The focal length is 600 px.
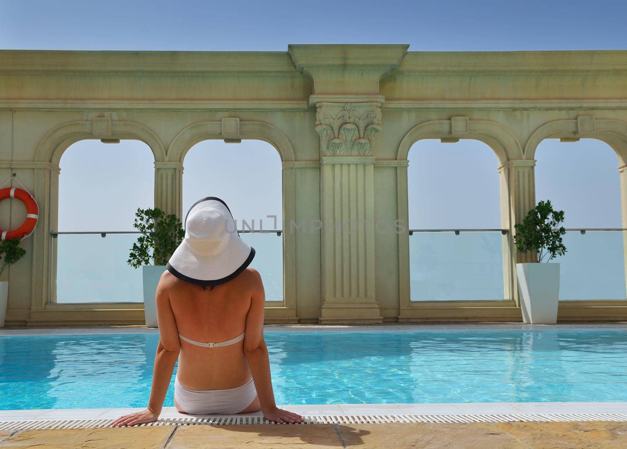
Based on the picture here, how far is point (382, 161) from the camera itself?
9.95 metres

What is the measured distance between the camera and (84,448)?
210 centimetres

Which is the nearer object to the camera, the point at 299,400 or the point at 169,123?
the point at 299,400

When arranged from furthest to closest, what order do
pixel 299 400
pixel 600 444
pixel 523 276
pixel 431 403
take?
1. pixel 523 276
2. pixel 299 400
3. pixel 431 403
4. pixel 600 444

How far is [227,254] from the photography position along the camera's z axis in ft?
8.32

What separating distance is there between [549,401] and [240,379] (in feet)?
6.86

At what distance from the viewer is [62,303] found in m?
9.85

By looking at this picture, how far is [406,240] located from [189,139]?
3.95m

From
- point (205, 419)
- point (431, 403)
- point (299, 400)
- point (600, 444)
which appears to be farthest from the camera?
point (299, 400)

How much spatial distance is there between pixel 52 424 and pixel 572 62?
977 cm

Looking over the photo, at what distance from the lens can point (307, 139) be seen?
1000cm

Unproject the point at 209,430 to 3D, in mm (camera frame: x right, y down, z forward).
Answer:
(-401, 795, 2326)

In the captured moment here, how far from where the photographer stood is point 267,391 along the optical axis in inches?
102

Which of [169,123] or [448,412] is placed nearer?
[448,412]

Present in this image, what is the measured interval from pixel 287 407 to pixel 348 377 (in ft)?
6.59

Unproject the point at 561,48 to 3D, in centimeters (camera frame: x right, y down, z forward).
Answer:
(407, -288, 991)

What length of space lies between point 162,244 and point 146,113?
234 centimetres

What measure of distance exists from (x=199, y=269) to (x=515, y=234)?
26.6 ft

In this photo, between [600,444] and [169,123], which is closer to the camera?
[600,444]

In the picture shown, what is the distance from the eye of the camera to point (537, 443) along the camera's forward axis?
7.02 feet

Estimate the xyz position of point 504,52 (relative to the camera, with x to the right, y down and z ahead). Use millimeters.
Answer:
(3106, -2799, 9836)

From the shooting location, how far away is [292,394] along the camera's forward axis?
430cm

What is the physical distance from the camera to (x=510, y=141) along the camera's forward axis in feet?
33.2
